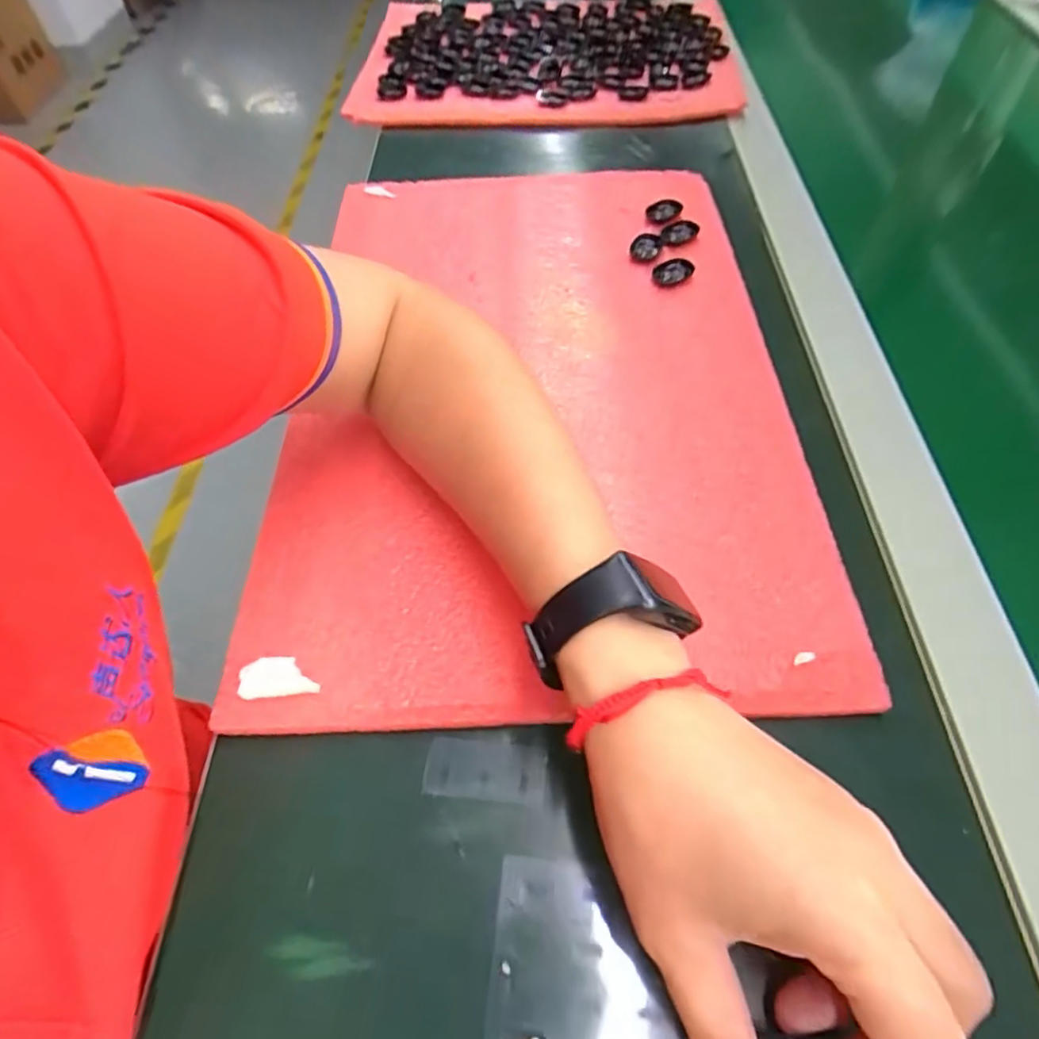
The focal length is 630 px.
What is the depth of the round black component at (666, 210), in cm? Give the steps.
Opposite edges: (646, 220), (680, 202)
True size ~ 2.7 cm
Size in pixels = sqrt((680 - 646)**2 + (220 - 202)**2) = 38 px
Depth = focal length * true size / size in pixels = 630 * 2.7 / 38 = 44.8 cm
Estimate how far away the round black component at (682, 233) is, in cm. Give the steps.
Opposite edges: (662, 242), (697, 224)
True size ~ 2.7 cm
Size in pixels = sqrt((697 - 662)**2 + (242 - 224)**2) = 39 px
Depth = focal length * true size / size in pixels = 630 * 2.7 / 39 = 43.6 cm
